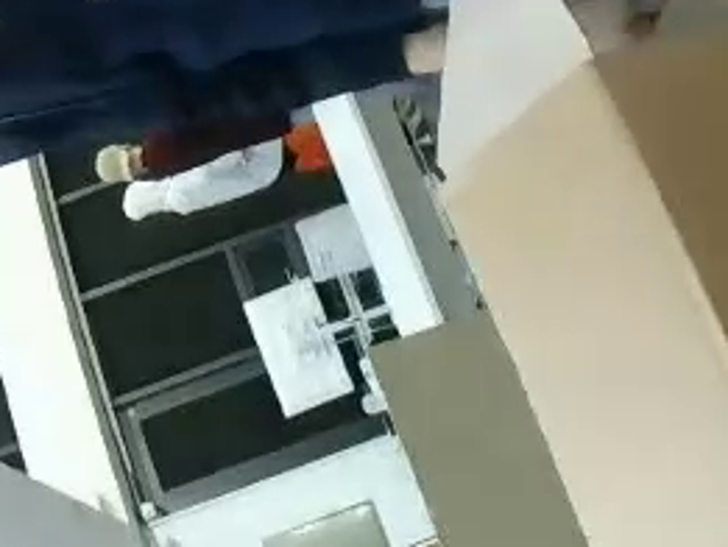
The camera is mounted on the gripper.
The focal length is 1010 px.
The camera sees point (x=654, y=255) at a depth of 45 cm.
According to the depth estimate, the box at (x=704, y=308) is 42 cm from the camera.
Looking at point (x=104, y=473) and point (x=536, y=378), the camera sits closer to point (x=536, y=378).
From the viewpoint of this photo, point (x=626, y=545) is 50 cm away.
